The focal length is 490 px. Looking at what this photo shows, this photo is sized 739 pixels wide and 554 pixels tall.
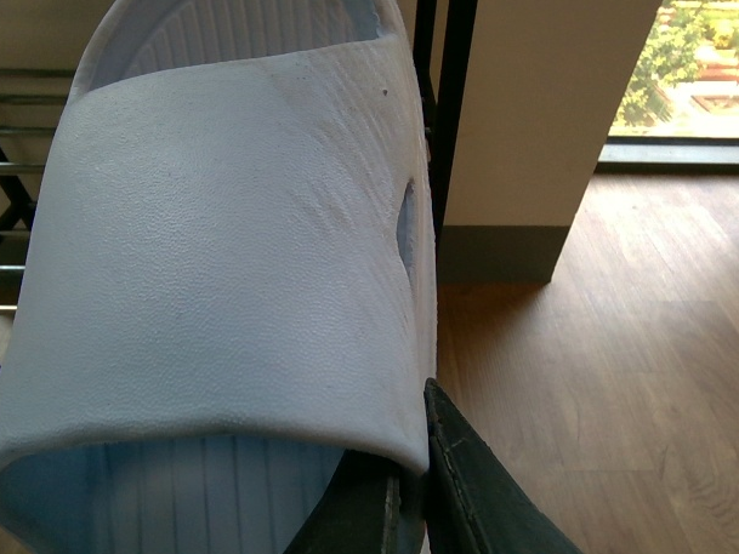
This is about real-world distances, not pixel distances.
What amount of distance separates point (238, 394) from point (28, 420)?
31mm

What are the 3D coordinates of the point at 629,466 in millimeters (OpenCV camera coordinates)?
(308, 224, 562)

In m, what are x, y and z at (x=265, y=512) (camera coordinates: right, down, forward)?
(-0.025, 0.058, 0.116)

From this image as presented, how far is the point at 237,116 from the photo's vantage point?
0.080 metres

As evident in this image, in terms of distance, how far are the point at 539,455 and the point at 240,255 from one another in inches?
22.96

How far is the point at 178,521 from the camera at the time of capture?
0.113m

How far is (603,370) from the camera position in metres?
0.656

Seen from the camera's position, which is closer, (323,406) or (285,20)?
(323,406)

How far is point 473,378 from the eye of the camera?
2.086ft

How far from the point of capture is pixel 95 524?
10.5 centimetres

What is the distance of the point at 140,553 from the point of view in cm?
11.1

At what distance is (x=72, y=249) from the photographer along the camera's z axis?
3.01 inches

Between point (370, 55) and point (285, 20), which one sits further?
point (285, 20)

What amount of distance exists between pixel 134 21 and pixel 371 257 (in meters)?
0.085

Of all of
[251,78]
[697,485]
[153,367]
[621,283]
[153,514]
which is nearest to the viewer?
[153,367]

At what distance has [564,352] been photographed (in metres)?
0.677

